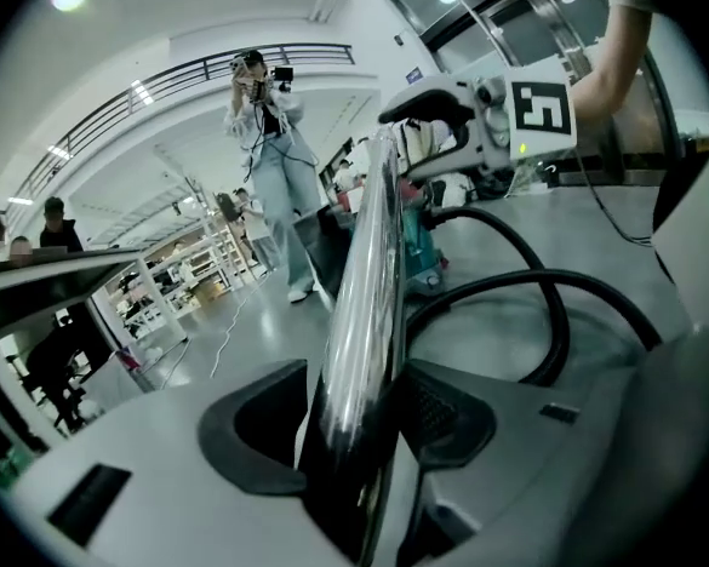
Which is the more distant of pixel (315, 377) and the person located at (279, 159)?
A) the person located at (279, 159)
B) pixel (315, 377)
A) the person located at (279, 159)

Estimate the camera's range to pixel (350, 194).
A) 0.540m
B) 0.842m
A) 0.540m

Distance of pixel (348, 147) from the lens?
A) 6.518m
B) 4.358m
B) 4.358m

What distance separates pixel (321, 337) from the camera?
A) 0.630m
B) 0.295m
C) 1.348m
A) 0.630m

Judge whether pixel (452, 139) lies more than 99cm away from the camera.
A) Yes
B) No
A) Yes

